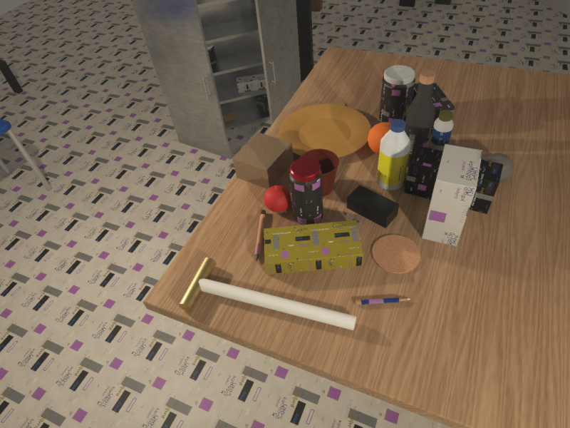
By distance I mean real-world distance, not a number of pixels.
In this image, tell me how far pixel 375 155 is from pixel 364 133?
7.9 cm

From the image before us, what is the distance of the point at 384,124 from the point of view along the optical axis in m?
1.02

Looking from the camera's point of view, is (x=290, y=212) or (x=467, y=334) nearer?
(x=467, y=334)

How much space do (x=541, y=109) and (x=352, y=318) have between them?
832 mm

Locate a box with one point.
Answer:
(452, 194)

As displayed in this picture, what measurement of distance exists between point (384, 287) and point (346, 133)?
1.577ft

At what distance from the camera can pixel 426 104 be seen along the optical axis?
2.941 feet

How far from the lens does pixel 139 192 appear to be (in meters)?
2.39

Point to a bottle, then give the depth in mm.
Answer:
(393, 156), 898 mm

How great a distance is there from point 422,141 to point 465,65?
0.52 meters

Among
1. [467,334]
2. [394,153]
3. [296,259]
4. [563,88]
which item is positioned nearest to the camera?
[467,334]

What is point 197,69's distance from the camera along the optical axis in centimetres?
213.7

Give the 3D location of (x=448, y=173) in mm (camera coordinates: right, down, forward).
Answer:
(294, -72, 756)

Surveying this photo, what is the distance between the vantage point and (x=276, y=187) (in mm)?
915

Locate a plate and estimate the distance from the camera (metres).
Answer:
(325, 129), 1.140 metres

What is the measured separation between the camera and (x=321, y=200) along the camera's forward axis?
88.0cm

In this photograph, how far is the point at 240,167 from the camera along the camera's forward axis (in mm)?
1006

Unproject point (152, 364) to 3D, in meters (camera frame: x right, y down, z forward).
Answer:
(-0.531, 0.602, 1.681)

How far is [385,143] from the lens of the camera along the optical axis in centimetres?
89.5

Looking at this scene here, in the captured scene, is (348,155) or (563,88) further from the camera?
(563,88)

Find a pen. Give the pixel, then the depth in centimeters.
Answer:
[260, 234], 89.8 centimeters
